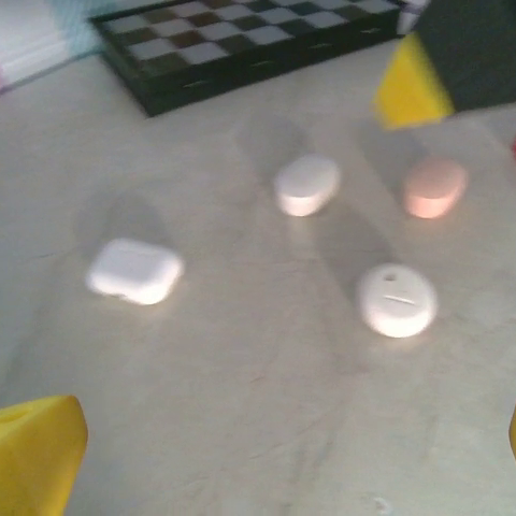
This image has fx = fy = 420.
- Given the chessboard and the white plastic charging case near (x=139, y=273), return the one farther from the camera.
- The chessboard
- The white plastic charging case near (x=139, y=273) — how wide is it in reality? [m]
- Around 0.057 m
